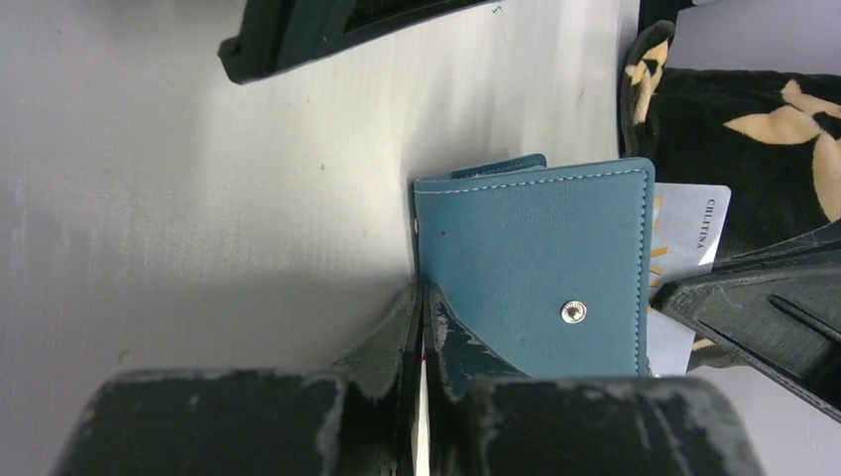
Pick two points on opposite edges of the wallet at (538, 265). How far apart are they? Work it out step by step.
Real span: about 7.5 cm
Endpoints: (420, 261), (648, 270)
Span in the image = sqrt((648 - 420)^2 + (270 - 261)^2) = 228 px
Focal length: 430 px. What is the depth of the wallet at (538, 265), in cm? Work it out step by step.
Distance = focal length * real span / span in the image = 430 * 7.5 / 228 = 14.1 cm
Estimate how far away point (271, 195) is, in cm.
10.0
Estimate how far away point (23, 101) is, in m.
0.063
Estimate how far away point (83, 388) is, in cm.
7.3
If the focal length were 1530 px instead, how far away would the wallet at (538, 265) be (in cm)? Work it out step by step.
Distance = focal length * real span / span in the image = 1530 * 7.5 / 228 = 50.3 cm
